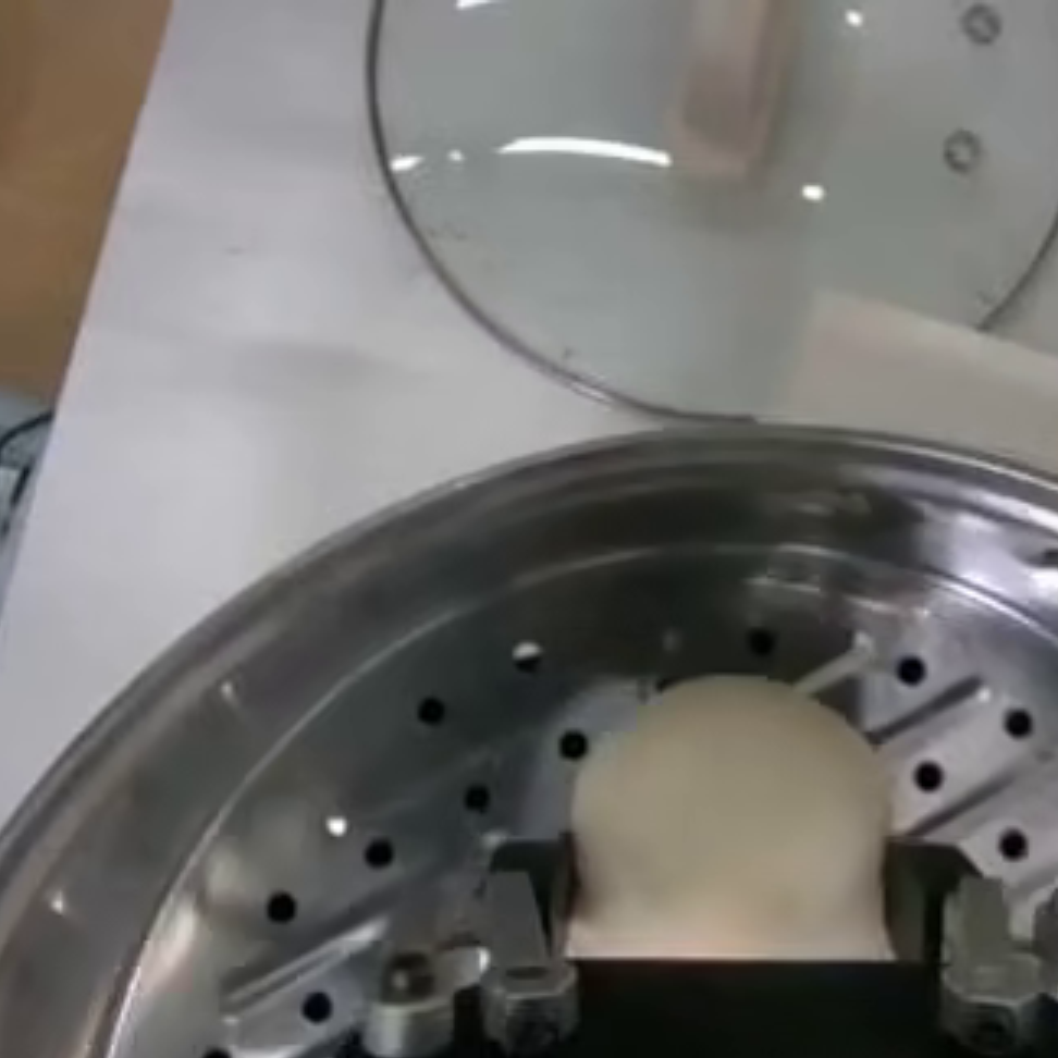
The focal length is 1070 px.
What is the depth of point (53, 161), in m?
1.209
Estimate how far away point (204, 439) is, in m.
0.399
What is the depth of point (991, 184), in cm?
41.5
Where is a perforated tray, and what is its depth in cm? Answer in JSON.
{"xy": [305, 945], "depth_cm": 23.6}
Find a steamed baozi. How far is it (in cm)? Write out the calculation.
Pixel: (729, 801)
Edges: (573, 817), (889, 817)
Size in pixels = 889 - 573 = 316 px
Real size ~ 7.0 cm
Distance from the camera = focal length * real size / size in pixels = 1070 * 7.0 / 316 = 23.7 cm
